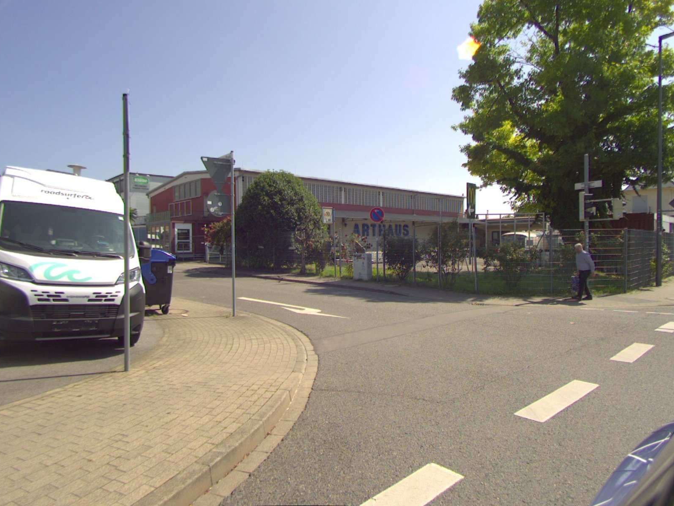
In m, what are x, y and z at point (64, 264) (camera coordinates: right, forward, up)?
(-3.57, 5.22, -0.15)

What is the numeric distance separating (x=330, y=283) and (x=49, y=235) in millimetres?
11305

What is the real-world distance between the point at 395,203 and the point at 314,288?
37.8m

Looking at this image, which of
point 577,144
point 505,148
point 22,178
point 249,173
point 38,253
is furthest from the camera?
point 249,173

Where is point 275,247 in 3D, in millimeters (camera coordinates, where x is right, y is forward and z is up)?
(-3312, 22290, 278)

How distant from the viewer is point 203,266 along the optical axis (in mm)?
27959

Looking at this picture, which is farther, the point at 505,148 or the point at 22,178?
the point at 505,148

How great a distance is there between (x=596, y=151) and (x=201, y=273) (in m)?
19.7

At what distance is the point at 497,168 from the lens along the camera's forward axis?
73.5ft

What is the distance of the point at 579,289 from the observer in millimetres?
13389

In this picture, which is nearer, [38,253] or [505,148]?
[38,253]

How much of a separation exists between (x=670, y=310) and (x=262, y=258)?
17572 millimetres

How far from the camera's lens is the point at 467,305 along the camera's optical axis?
462 inches

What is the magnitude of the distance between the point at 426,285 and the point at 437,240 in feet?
5.38

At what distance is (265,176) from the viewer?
907 inches

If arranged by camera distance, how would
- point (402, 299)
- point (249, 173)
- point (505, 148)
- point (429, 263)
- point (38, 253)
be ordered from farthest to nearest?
point (249, 173) > point (505, 148) > point (429, 263) > point (402, 299) > point (38, 253)

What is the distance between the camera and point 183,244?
1638 inches

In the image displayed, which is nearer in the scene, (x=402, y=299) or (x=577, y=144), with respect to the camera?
(x=402, y=299)

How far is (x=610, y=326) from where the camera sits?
844 centimetres

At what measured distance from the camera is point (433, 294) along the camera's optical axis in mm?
14150

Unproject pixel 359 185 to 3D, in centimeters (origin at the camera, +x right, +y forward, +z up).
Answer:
(248, 4720, 730)

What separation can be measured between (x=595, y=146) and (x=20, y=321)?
65.1 feet

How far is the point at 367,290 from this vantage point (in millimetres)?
15398
